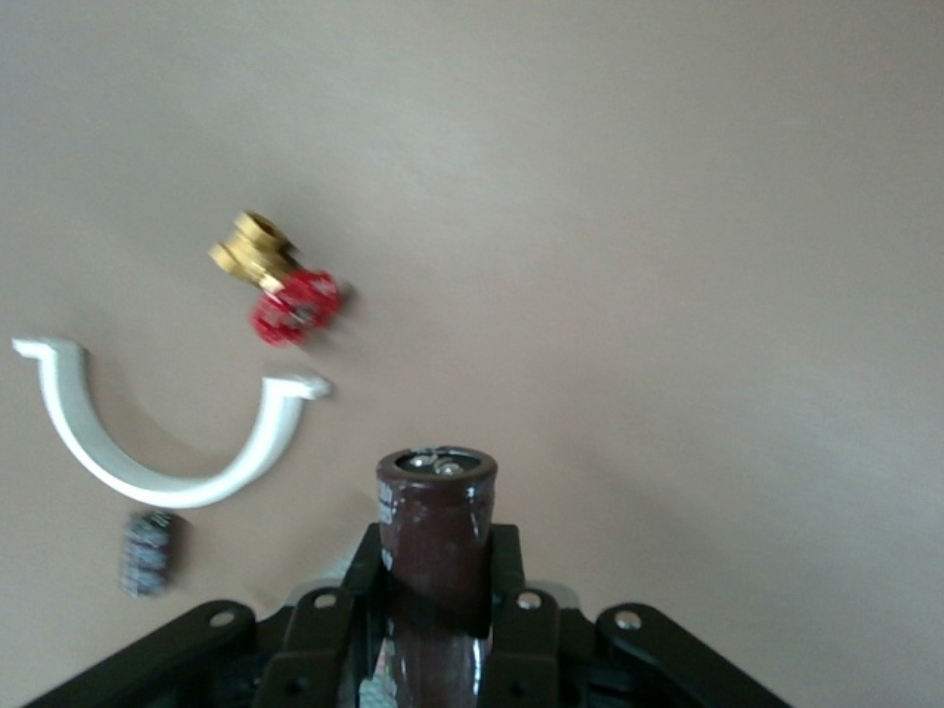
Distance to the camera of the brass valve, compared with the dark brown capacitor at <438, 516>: farther.
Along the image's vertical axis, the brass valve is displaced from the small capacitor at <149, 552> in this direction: up.
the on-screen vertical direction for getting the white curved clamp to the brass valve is up
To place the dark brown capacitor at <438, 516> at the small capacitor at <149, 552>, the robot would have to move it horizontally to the left in the image.
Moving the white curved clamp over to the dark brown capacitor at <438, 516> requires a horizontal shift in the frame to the right.
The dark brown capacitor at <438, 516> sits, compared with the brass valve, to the right in the photo.
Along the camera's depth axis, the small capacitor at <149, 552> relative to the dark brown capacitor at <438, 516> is farther.
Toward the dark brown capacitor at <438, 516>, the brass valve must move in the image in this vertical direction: down.
